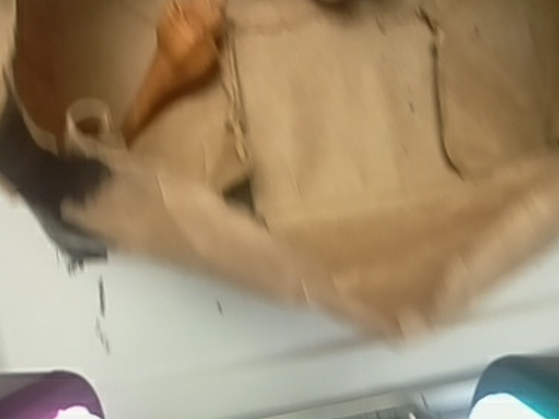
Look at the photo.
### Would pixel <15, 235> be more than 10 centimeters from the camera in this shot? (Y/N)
Y

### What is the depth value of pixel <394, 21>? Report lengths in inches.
Roughly 9.1 inches from the viewpoint.

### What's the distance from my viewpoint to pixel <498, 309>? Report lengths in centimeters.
Roughly 22.7 centimeters from the viewpoint.

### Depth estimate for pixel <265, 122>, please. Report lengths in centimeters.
Roughly 22.3 centimeters from the viewpoint.

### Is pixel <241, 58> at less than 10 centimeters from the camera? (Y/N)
N

